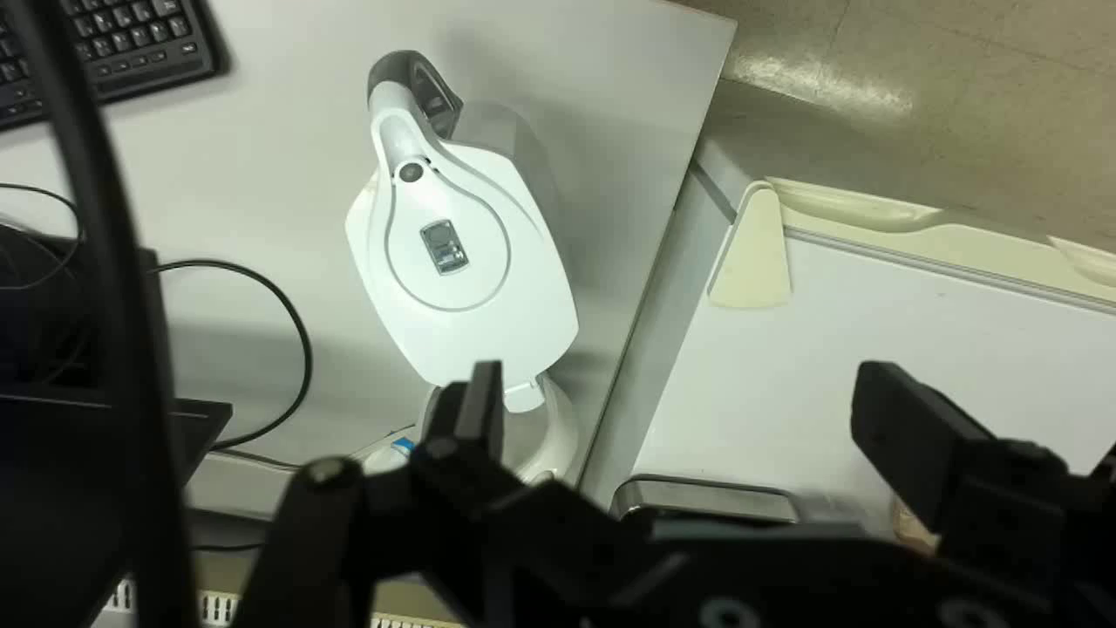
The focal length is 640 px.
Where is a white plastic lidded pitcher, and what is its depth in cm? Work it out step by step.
Pixel: (448, 253)
Opposite edges: (364, 284), (562, 255)
Size in the image = √((562 - 364)² + (284 - 255)²) = 200 px
Actual size ≈ 14.5 cm
Distance = focal length × actual size / size in the image = 640 × 14.5 / 200 = 46.4 cm
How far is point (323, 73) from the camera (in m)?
0.673
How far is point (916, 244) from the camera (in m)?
0.605
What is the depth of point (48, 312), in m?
0.751
